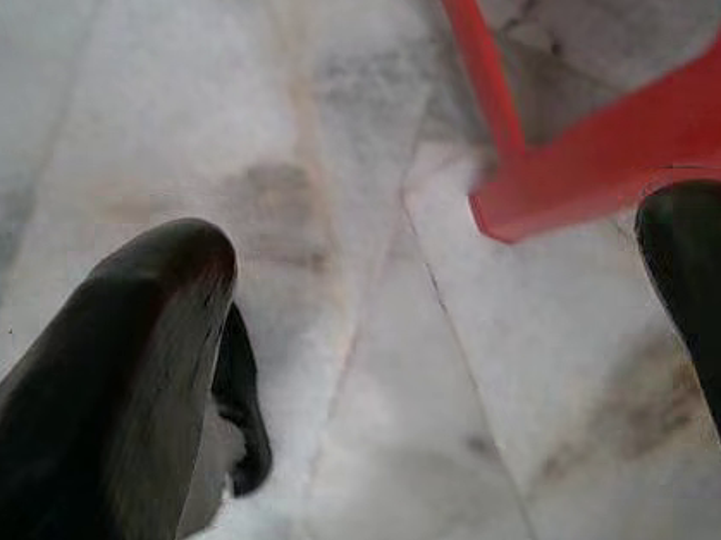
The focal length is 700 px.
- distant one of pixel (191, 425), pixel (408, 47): Pixel (408, 47)
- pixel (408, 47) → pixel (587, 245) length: 24.8 centimetres
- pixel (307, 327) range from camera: 64.5 centimetres
